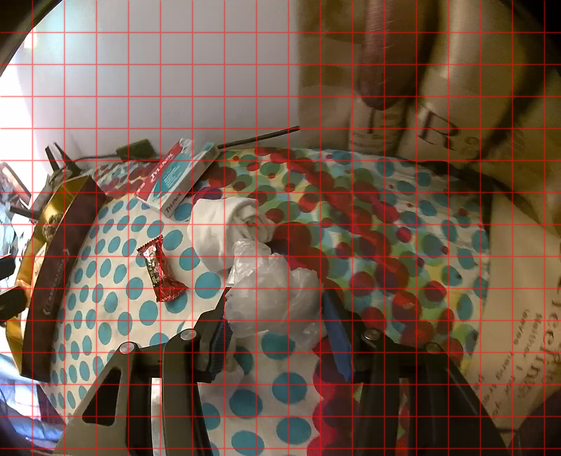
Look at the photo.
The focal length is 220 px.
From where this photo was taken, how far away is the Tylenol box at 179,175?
22 cm
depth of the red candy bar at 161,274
16 cm
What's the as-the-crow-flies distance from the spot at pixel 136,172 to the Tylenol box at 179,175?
14 cm
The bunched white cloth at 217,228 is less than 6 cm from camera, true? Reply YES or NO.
NO
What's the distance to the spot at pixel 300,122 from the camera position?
22 cm
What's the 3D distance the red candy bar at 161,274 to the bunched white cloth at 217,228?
7 cm
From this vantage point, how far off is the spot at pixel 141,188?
23 cm
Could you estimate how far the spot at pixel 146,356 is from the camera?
6 cm
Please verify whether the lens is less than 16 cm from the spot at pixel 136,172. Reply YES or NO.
NO
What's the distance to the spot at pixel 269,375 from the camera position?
13 cm
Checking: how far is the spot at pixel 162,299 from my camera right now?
16 cm
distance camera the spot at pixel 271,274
10 cm
